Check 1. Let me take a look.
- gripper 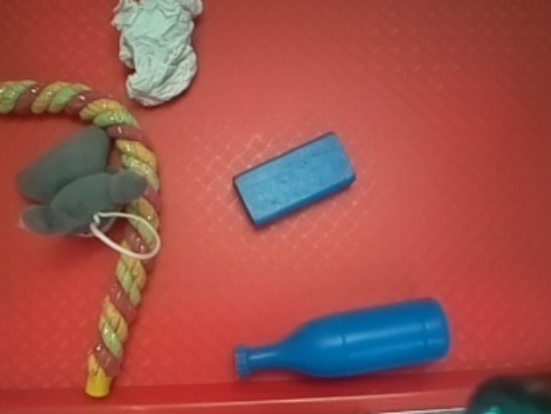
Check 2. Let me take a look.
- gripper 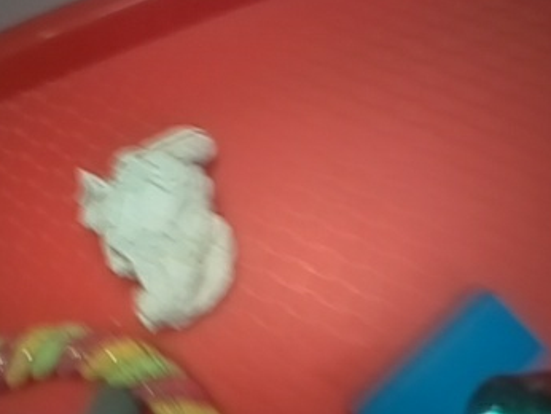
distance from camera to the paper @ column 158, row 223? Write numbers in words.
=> Eighteen centimetres.
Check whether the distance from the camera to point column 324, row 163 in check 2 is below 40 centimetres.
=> Yes.
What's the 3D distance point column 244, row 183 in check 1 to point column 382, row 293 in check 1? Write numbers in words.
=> Ten centimetres.
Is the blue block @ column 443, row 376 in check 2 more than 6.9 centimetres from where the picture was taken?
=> Yes.
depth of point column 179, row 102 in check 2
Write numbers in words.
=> Twenty centimetres.
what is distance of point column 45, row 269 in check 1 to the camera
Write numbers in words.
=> Twenty-eight centimetres.
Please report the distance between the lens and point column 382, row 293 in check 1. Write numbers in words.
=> Twenty-eight centimetres.
